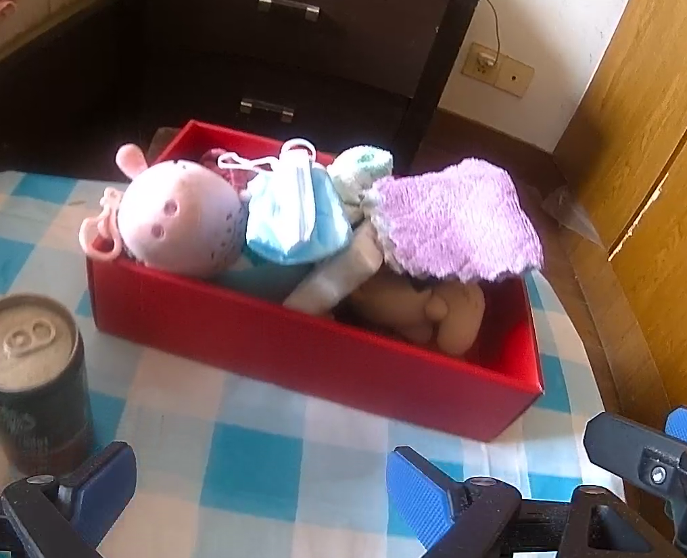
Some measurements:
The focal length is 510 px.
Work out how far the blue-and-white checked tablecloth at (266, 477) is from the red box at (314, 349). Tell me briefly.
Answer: Just about 7.9 centimetres.
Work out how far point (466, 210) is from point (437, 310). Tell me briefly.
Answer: Just about 6.8 centimetres.
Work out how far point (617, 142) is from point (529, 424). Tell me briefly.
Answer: Just about 87.6 centimetres.
